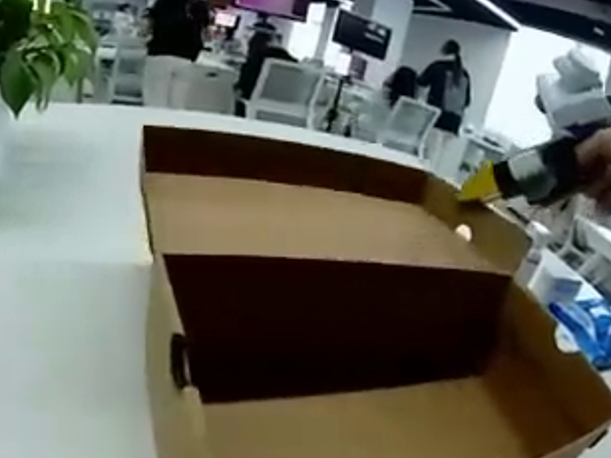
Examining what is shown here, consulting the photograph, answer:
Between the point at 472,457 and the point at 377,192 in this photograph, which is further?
the point at 377,192

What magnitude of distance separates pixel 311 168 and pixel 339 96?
394.4cm

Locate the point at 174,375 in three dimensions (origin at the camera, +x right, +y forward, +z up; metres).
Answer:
(-0.048, 0.144, -0.054)

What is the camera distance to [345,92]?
4212 millimetres

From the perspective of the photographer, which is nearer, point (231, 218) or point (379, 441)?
point (379, 441)

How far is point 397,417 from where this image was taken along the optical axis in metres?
0.26

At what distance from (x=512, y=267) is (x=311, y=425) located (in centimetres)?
23.2

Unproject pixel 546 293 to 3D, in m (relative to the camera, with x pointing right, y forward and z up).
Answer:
(0.344, 0.520, -0.071)

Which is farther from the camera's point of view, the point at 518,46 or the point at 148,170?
the point at 518,46

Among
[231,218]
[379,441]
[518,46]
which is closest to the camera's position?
[379,441]

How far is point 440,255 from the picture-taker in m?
0.34

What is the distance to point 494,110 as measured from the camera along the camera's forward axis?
17.618ft

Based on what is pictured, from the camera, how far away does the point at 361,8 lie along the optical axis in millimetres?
6225

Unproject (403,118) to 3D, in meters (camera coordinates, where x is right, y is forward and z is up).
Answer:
(0.869, 3.551, 0.980)

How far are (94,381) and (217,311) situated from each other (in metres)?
0.09

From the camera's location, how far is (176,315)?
156 mm

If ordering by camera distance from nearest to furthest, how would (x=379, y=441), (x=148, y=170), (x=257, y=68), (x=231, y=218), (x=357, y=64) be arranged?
(x=379, y=441), (x=231, y=218), (x=148, y=170), (x=257, y=68), (x=357, y=64)

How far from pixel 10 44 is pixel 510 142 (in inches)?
226.54

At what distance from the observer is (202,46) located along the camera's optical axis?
2634 millimetres

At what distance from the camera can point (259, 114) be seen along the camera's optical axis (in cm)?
275.8

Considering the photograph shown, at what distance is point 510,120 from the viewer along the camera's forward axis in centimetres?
518.6

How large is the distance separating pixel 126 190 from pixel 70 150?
0.19 meters

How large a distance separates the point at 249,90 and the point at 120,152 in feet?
7.39
